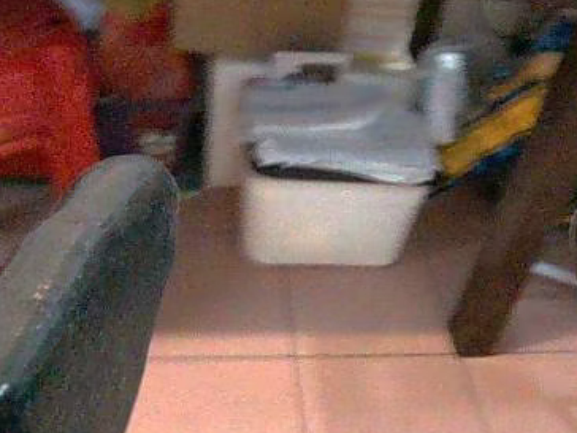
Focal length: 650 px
From where the picture was taken, pixel <549, 113> is about 0.81 m away.
The camera sees pixel <56, 260> at a depth of 0.07 m.
In the real scene, pixel <511, 298> and pixel <549, 113> are separated by 0.32 m, point to point.
Of pixel <113, 406> and pixel <235, 352>, the more distant from the viewpoint is pixel <235, 352>.
The distance between the camera and pixel <481, 354> comes out to 1.08 m.
The Euclidean distance from pixel <235, 352> to pixel <113, 406> measures 0.99 m.
